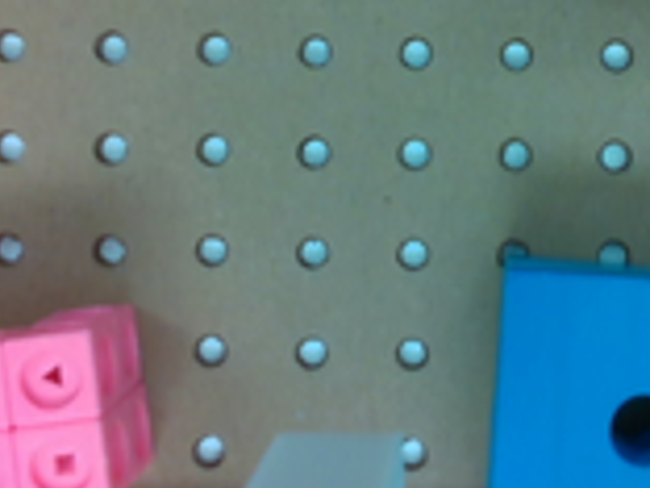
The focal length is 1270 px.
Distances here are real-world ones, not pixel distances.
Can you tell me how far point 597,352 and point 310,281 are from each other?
0.251 feet

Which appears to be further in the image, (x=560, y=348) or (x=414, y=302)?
(x=414, y=302)

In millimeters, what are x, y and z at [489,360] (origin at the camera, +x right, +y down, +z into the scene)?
(42, 30, 324)

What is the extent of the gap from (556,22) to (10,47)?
0.450 ft

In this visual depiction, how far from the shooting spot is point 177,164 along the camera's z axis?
32.6 centimetres

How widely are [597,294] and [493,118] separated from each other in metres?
0.055

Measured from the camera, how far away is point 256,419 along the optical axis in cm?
33.0

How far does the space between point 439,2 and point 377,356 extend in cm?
9.1

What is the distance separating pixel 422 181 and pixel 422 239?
0.048 feet

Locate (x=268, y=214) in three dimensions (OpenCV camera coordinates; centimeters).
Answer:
(-1.4, -0.7, 32.5)

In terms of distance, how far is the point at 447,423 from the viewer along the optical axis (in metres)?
0.326

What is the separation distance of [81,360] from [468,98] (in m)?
0.111

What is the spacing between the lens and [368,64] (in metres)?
0.319

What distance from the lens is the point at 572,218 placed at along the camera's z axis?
31.8cm

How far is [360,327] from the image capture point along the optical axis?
1.069 ft

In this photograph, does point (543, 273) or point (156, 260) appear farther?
point (156, 260)

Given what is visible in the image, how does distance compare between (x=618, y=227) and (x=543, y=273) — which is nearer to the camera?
(x=543, y=273)

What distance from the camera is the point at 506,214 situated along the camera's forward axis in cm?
31.9

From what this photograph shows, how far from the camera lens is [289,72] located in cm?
32.1

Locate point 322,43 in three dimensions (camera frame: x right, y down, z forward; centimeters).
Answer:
(-0.1, -5.1, 32.2)

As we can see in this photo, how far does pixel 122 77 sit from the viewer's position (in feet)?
1.069
